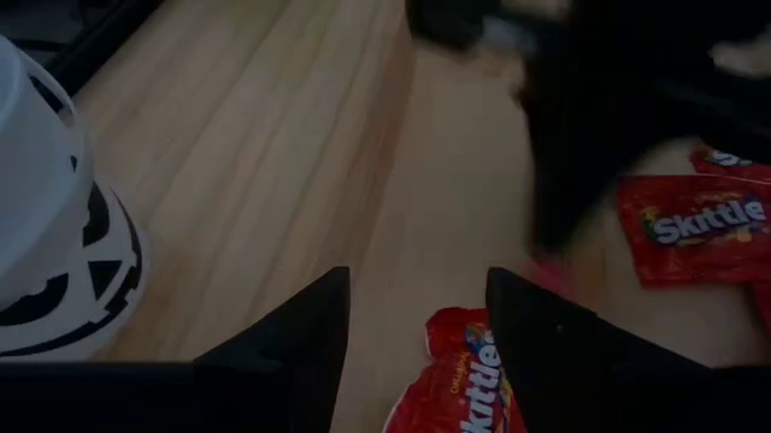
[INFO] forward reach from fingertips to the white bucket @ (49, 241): 4.4 cm
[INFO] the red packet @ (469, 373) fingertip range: 8.5 cm
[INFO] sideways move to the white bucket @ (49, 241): 14.5 cm to the left
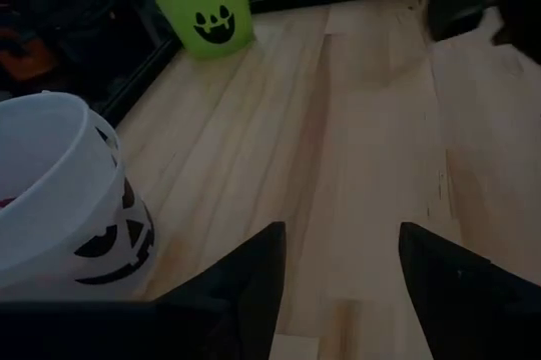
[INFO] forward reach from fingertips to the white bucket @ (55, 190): 6.1 cm
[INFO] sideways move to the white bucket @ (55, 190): 14.9 cm to the left
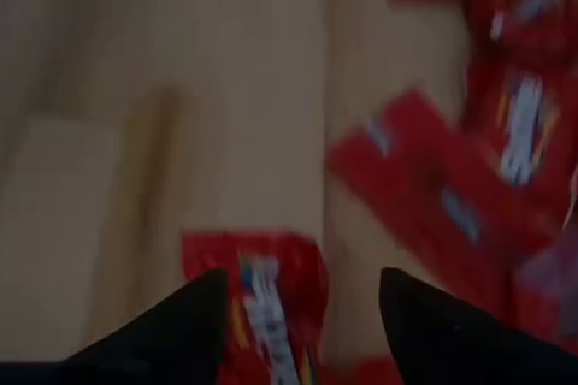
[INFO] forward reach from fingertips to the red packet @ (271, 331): 2.0 cm
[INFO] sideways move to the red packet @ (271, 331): 1.1 cm to the left
